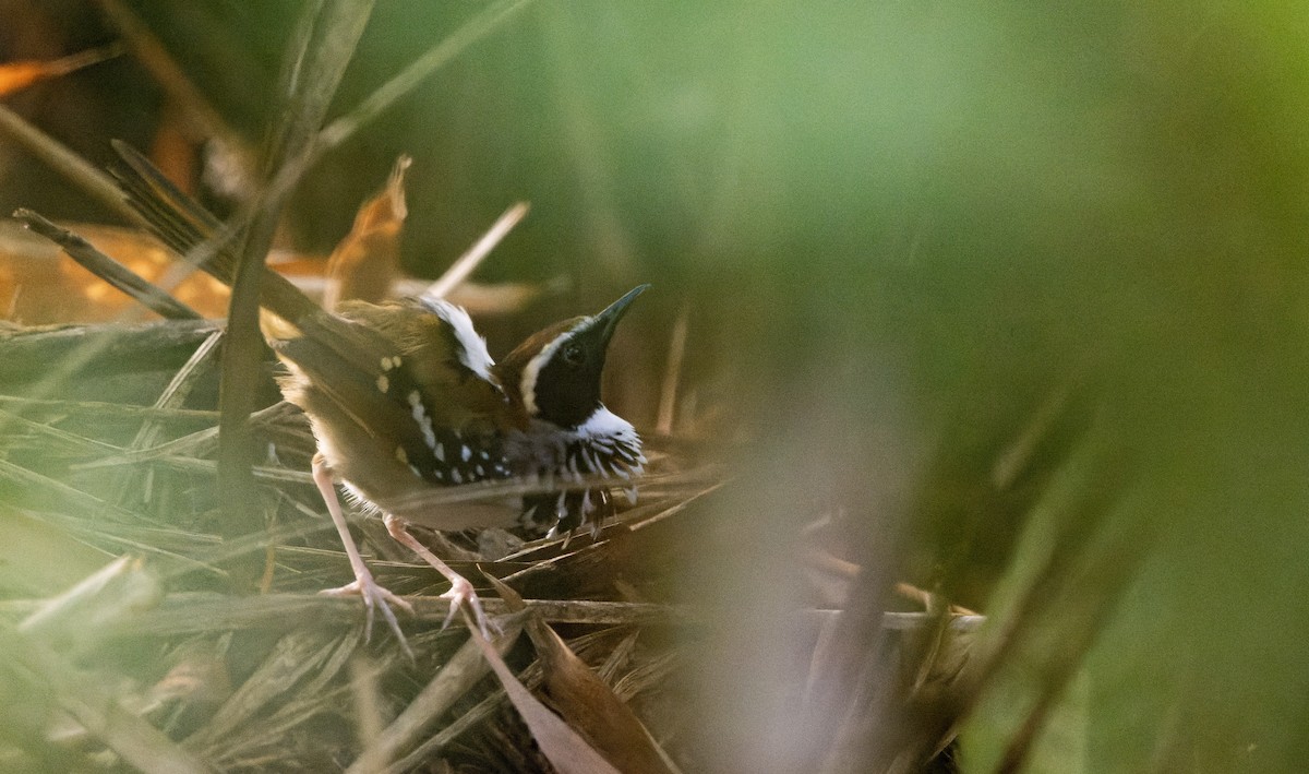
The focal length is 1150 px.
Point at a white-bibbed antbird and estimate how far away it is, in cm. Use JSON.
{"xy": [428, 402], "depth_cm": 26.0}
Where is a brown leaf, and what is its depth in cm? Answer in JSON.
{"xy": [371, 247], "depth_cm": 24.3}
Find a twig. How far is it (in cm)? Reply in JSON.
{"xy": [109, 269], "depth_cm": 24.0}
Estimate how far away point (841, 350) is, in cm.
23.0
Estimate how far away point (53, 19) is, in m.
0.227
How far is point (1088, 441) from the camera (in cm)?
22.7
